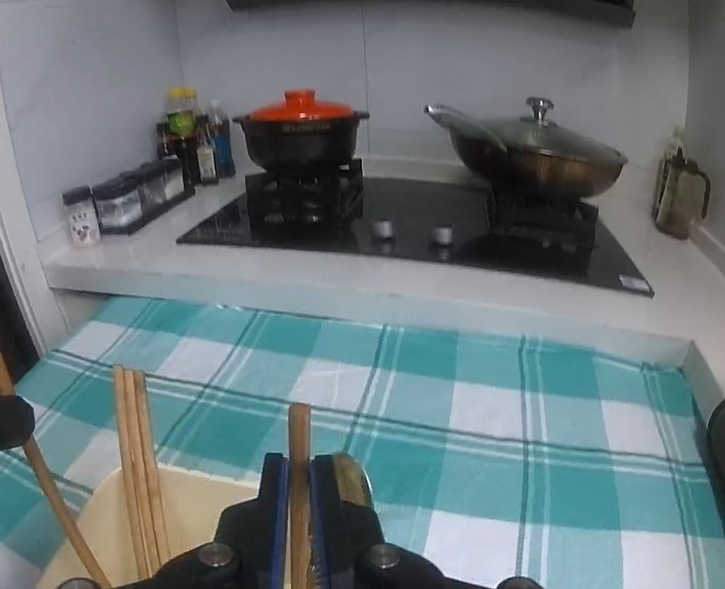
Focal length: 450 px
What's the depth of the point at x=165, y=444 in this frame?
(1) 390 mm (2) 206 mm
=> 1
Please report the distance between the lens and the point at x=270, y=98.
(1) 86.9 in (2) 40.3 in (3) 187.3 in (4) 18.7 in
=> 2
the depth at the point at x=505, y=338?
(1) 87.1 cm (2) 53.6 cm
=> 2
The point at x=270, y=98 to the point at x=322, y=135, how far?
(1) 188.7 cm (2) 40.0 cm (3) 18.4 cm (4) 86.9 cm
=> 2
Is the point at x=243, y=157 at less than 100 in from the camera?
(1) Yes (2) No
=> 1
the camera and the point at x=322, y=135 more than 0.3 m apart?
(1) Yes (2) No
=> 1
